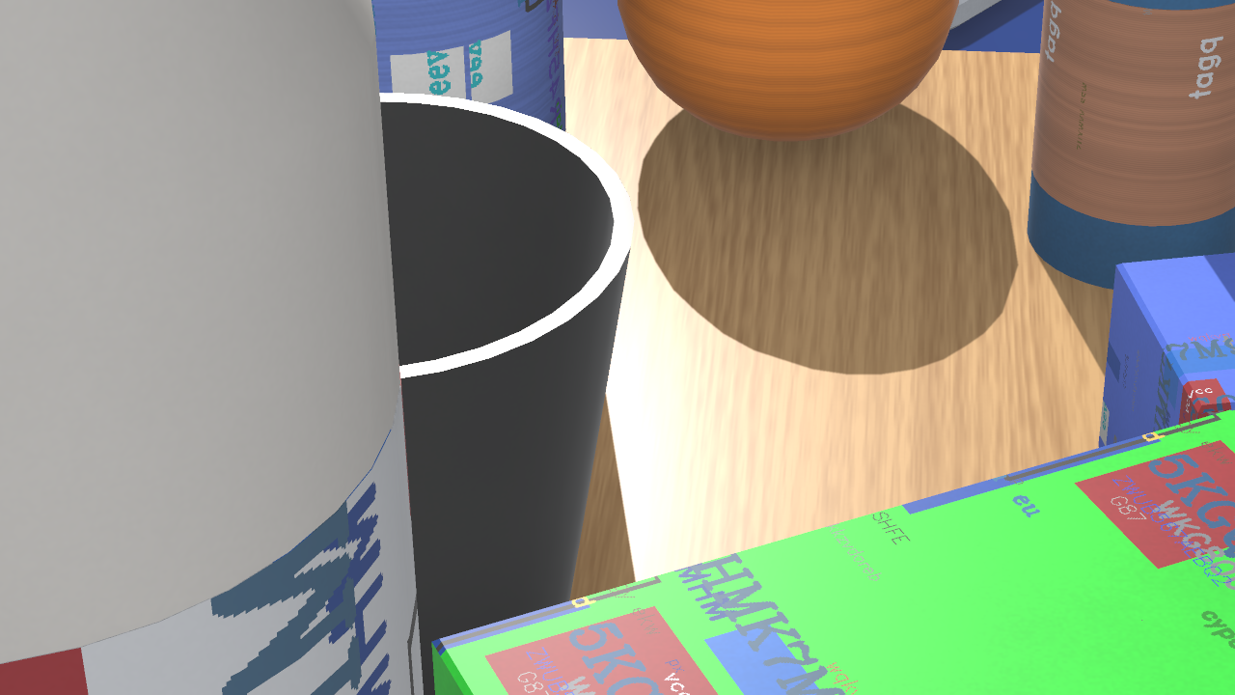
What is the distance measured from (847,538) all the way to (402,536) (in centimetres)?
12.0

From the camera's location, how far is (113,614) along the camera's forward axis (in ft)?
0.745

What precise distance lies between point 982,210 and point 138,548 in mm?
363

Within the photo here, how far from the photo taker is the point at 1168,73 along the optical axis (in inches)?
20.26

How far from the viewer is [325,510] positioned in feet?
0.787

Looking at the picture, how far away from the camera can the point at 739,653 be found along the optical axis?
13.77 inches

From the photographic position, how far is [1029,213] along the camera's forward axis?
55.6 cm

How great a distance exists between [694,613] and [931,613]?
3.0 cm

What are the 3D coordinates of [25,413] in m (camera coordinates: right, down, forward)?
(-0.045, 0.005, 0.214)

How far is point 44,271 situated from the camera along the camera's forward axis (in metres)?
0.208

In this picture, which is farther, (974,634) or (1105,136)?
(1105,136)

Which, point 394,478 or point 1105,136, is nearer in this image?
point 394,478

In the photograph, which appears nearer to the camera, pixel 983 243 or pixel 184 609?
pixel 184 609

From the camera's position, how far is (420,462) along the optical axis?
0.397 metres

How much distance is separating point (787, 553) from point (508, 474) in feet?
0.185

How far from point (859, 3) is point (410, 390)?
0.195 meters

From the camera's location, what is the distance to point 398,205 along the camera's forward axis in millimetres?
457

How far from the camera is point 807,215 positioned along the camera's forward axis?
0.567 meters

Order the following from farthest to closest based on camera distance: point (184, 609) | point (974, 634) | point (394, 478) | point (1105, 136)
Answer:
1. point (1105, 136)
2. point (974, 634)
3. point (394, 478)
4. point (184, 609)

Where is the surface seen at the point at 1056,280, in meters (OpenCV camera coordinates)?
(0.085, -0.013, 0.545)

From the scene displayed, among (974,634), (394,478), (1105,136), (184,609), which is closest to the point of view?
(184,609)

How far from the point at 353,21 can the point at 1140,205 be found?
32.1cm

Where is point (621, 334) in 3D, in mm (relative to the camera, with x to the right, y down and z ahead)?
(1, -2, 532)
